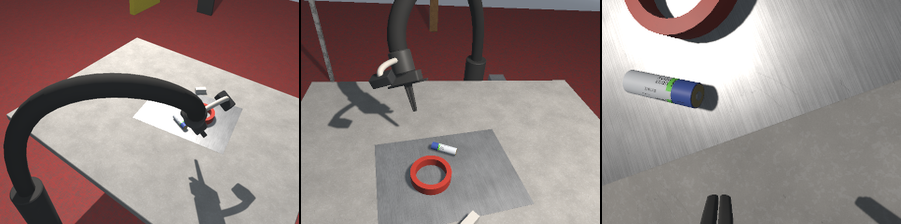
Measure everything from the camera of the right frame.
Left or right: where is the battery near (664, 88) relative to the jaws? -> left
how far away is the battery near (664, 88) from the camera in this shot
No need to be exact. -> 0.22 m
